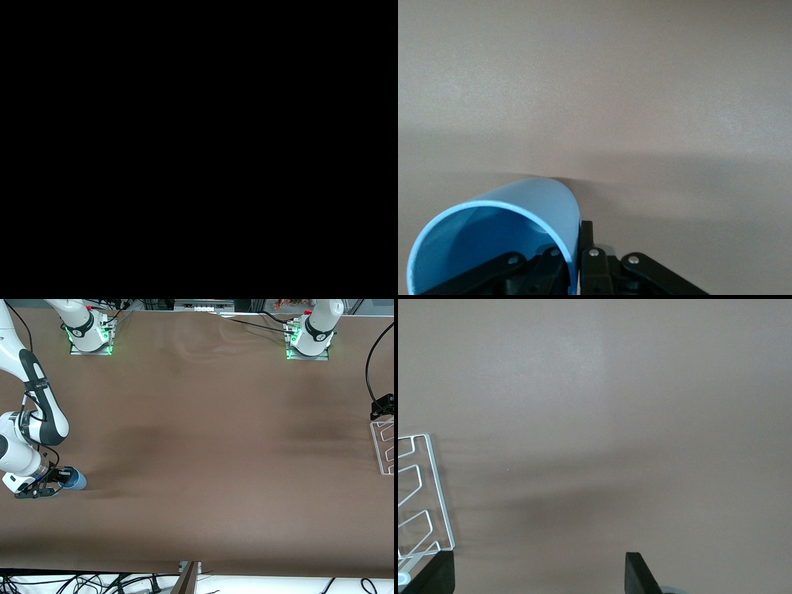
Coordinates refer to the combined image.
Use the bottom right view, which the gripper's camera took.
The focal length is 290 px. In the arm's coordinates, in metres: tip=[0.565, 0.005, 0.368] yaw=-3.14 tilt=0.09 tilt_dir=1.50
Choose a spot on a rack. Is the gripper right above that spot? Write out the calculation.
Rack: at (430, 489)
Where the gripper would land: (555, 446)
Error right in the image ≈ -0.234 m
Error up in the image ≈ -0.077 m
Image right, in the arm's axes = (cos(yaw), sin(yaw)) = (cos(-3.14), sin(-3.14)) = (-1.000, -0.002)
Image up, in the arm's axes = (-sin(yaw), cos(yaw)) = (0.002, -1.000)
Move = error right × image right + error up × image up = -0.234 × (-1.000, -0.002) + (-0.077) × (0.002, -1.000) = (0.234, 0.077) m
Goal = tip + move = (0.565, 0.005) + (0.234, 0.077) = (0.799, 0.082) m
Length of the move = √(0.234² + 0.077²) = 0.246 m
Lined up (within 0.02 m)? 0.246 ≥ 0.02, so no
